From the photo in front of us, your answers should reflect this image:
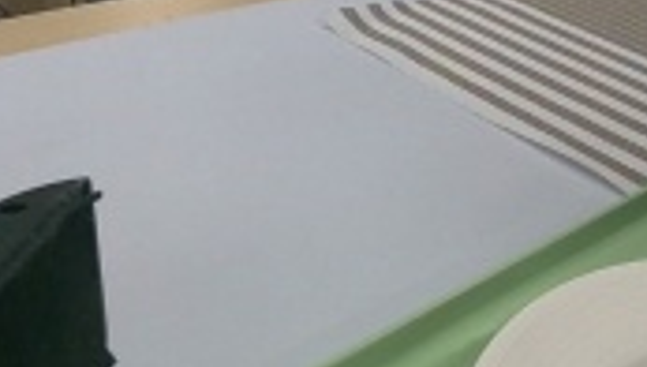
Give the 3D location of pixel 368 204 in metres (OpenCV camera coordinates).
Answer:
(0.020, 0.009, 0.356)

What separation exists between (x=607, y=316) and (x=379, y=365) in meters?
0.073

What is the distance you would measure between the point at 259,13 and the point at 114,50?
0.338 ft

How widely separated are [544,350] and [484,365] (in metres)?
0.022

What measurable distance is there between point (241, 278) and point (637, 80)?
289 millimetres

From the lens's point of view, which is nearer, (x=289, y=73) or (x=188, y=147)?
(x=188, y=147)

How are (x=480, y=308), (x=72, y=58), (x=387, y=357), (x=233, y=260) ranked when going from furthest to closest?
1. (x=72, y=58)
2. (x=233, y=260)
3. (x=480, y=308)
4. (x=387, y=357)

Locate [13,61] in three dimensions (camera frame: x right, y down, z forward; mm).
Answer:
(-167, -66, 440)

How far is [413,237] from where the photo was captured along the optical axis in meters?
0.338

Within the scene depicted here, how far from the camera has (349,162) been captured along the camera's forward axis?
1.251 feet

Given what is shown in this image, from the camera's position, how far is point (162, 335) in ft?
0.932

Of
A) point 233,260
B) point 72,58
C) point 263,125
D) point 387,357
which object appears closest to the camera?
point 387,357

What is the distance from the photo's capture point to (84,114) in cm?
40.2

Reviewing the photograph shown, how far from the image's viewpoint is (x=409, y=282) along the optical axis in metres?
0.314

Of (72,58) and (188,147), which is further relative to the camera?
(72,58)

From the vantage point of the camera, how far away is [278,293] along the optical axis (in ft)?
0.998

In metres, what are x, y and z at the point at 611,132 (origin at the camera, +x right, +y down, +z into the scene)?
(0.151, -0.027, 0.421)

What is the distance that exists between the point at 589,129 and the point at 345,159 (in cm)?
13.5

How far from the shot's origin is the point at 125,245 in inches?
12.72

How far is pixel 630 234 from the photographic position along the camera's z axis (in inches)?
13.33

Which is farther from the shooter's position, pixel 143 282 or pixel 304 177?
pixel 304 177

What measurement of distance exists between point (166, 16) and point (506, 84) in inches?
8.83

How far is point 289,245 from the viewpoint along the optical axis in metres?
0.330
